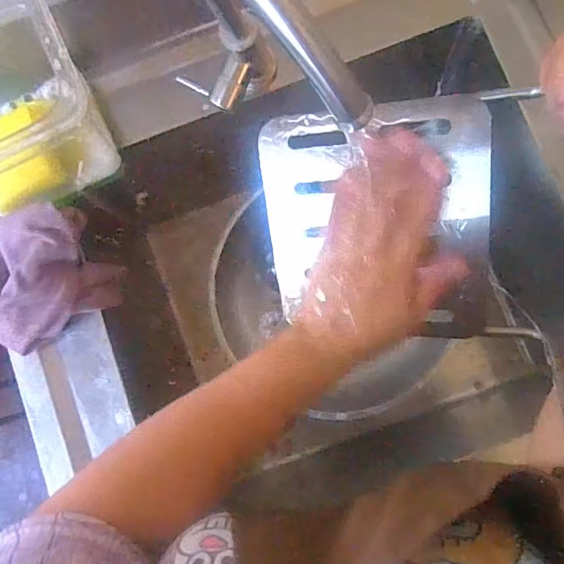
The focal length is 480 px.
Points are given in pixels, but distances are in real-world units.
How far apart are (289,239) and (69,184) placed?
0.227 meters

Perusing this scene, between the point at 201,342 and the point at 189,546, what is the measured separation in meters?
0.418

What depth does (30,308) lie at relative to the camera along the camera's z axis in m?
0.453

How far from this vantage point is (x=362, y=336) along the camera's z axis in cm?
34.9

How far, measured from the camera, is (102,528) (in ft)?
0.885

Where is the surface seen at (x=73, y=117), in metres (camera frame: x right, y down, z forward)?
(-0.150, -0.118, 0.360)

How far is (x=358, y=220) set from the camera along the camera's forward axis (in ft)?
1.154

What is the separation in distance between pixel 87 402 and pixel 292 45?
0.393 meters

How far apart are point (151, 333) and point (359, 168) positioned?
41.2 centimetres

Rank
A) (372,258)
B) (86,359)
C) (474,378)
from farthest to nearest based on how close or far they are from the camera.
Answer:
(474,378) → (86,359) → (372,258)

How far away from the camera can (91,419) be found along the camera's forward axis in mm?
471

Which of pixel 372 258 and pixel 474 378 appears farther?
pixel 474 378

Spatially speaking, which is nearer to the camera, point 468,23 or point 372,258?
point 372,258

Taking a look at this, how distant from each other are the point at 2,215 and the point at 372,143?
0.351 metres

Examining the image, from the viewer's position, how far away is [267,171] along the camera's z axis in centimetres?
38.6

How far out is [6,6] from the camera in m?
0.403

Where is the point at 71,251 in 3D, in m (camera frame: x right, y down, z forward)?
(-0.197, -0.027, 0.464)

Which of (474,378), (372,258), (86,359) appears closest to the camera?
(372,258)

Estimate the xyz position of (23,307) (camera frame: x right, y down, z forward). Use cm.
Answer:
(-23.6, 2.5, 45.2)

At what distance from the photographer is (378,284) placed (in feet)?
1.125

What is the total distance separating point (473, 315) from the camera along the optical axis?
0.359 m

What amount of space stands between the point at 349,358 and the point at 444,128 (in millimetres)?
174

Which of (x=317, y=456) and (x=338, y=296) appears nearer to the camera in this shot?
(x=338, y=296)
